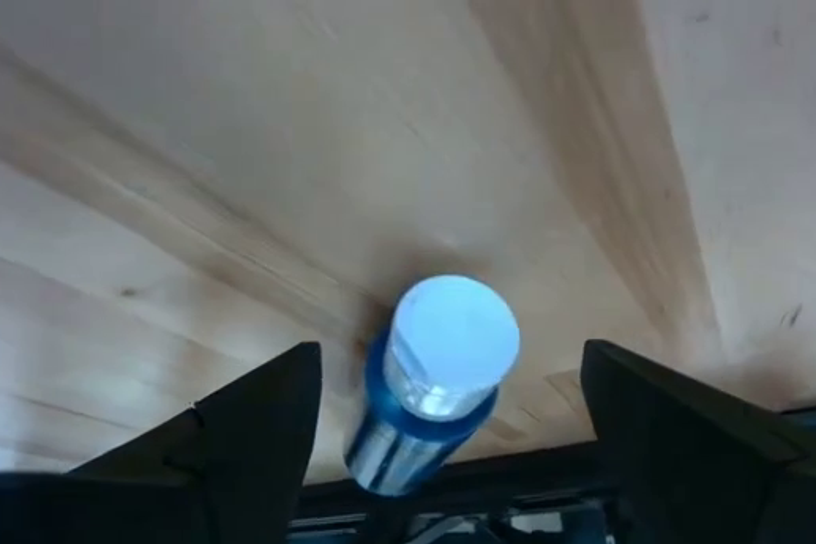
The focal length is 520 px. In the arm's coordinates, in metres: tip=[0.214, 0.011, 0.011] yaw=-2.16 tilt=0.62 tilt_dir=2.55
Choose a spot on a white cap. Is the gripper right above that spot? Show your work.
White cap: at (452, 333)
Going straight down, the gripper lands at: (465, 367)
Error right in the image: about -0.003 m
Error up in the image: about 0.004 m
Image right, in the arm's axes = (cos(yaw), sin(yaw)) = (cos(-2.16), sin(-2.16)) = (-0.556, -0.831)
Image up, in the arm's axes = (-sin(yaw), cos(yaw)) = (0.831, -0.556)
Move = error right * image right + error up * image up = -0.003 * (-0.556, -0.831) + 0.004 * (0.831, -0.556) = (0.005, 0.000) m
New position = tip + move = (0.214, 0.011) + (0.005, 0.000) = (0.219, 0.011) m
Length of the move = sqrt(0.005^2 + 0.000^2) = 0.005 m
Lined up (within 0.02 m)? 0.005 < 0.02, so yes
